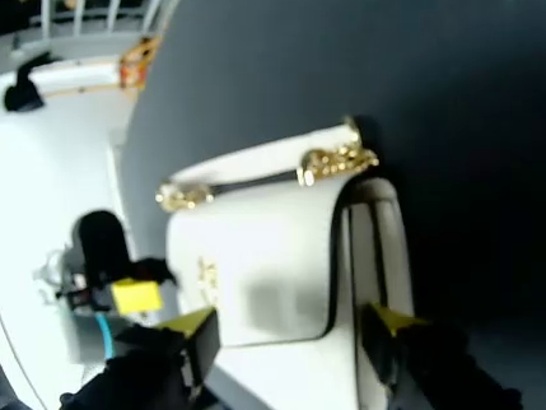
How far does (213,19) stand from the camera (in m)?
0.216

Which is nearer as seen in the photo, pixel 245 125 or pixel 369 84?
pixel 369 84

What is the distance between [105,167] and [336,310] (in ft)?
9.357

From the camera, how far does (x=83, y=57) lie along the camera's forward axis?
7.579 ft

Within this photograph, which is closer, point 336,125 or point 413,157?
point 413,157

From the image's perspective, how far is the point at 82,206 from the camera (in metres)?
2.099

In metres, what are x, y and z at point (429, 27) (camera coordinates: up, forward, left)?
(0.077, 0.084, -0.066)

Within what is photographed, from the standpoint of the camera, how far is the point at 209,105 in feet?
0.794

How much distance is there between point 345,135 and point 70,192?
275.5 cm

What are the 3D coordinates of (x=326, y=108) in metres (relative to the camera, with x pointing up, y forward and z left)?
(0.052, 0.139, -0.029)

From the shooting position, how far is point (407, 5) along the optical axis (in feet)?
0.288

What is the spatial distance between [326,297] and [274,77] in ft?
0.465

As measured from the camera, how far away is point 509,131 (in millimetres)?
70

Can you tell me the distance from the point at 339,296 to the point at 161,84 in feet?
1.284

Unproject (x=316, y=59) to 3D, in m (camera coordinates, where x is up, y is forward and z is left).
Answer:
(0.083, 0.137, -0.023)

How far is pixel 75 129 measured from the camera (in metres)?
2.194

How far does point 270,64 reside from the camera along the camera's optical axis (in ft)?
0.547

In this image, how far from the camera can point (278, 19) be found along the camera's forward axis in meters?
0.152

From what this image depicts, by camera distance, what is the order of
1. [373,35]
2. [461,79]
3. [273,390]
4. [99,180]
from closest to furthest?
[461,79], [373,35], [273,390], [99,180]

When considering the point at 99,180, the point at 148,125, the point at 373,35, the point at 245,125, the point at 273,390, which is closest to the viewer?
the point at 373,35

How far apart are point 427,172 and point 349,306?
6.5 cm

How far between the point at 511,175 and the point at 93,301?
1.206 ft
